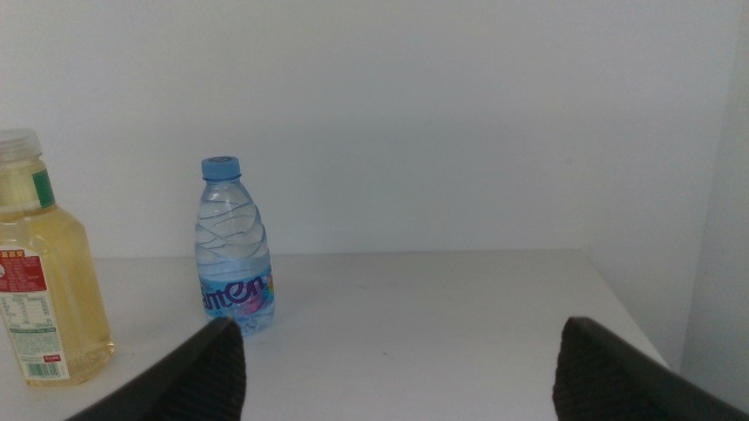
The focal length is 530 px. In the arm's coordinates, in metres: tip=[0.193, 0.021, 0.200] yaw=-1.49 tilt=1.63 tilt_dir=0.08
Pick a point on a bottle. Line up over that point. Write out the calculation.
Bottle: pixel (232, 253)
Spot straight below the gripper: below the picture
Error right in the picture: about -0.139 m
Error up in the picture: about 0.330 m
Picture right, in the arm's axes = (cos(yaw), sin(yaw)) = (cos(-1.49), sin(-1.49)) = (0.081, -0.997)
Picture up, in the arm's axes = (-sin(yaw), cos(yaw)) = (0.997, 0.081)
Move = error right * picture right + error up * picture up = -0.139 * (0.081, -0.997) + 0.330 * (0.997, 0.081) = (0.318, 0.165) m
Target = tip + move = (0.193, 0.021) + (0.318, 0.165) = (0.511, 0.186) m
Length of the move = sqrt(0.318^2 + 0.165^2) = 0.358 m
Lined up before the move (within 0.02 m)? 0.358 >= 0.02, so no
